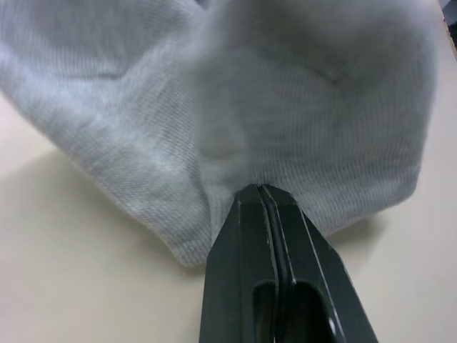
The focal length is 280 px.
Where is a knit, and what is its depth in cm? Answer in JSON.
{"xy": [286, 93], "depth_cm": 8.6}
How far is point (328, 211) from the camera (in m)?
0.090
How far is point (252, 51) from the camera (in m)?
0.083
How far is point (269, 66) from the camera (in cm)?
8.5
